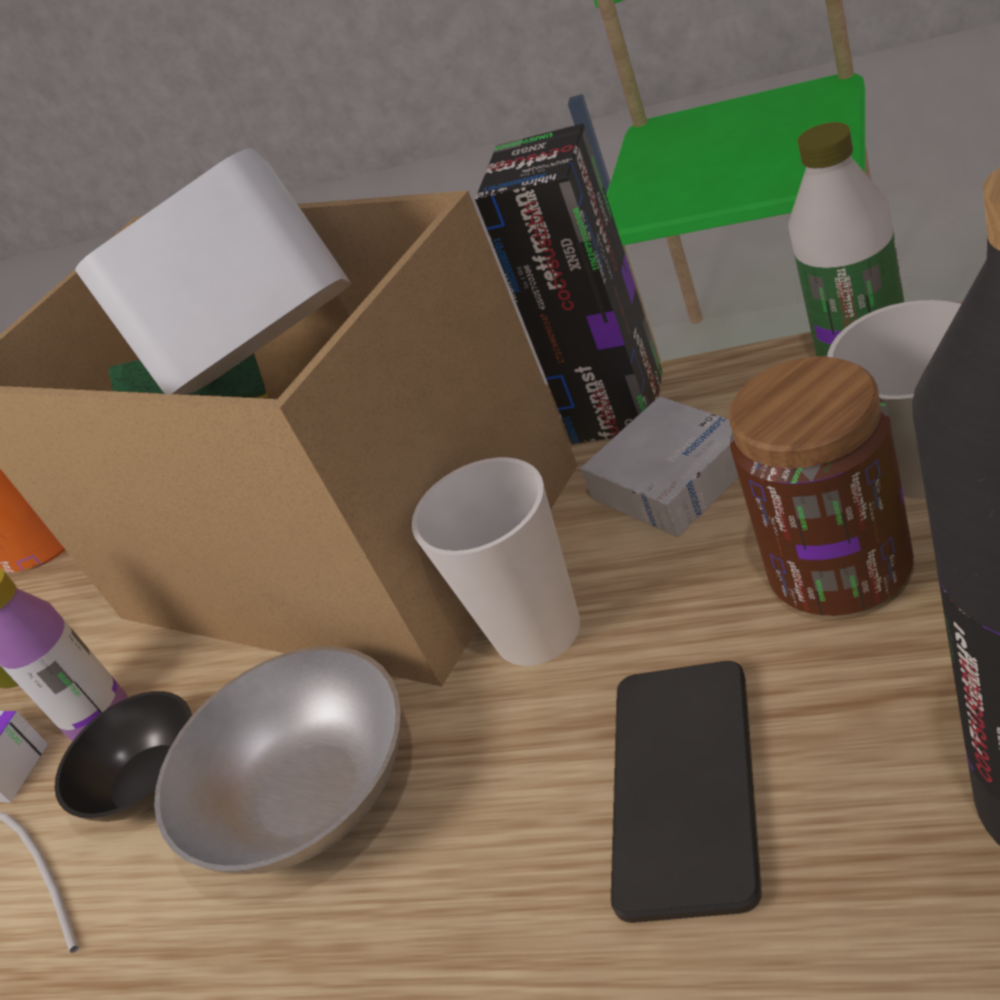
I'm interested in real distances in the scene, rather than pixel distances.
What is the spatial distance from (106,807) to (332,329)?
13.88 inches

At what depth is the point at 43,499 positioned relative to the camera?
0.79 metres

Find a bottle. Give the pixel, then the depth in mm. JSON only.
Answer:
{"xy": [841, 237], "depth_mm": 698}

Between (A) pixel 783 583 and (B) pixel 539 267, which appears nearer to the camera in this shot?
(A) pixel 783 583

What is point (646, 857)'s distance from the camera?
570mm

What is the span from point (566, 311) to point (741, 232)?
6.815ft

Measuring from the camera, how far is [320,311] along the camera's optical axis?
828 mm

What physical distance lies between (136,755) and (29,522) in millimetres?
279

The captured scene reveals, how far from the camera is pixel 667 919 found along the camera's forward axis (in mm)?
549

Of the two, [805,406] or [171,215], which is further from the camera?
[171,215]

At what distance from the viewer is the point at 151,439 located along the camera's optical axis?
0.66 m

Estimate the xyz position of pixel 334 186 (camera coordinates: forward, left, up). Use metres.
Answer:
(3.787, 0.533, 1.010)

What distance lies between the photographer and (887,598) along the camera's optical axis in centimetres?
63.8

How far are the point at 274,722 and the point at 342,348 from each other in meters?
0.25

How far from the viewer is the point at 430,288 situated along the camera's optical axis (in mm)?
672

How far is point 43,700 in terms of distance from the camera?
76.1 cm

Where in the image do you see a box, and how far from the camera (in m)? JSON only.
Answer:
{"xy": [664, 466], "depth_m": 0.748}

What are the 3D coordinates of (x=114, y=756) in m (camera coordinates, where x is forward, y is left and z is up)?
(0.754, 0.247, -0.165)

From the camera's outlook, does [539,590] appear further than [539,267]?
No
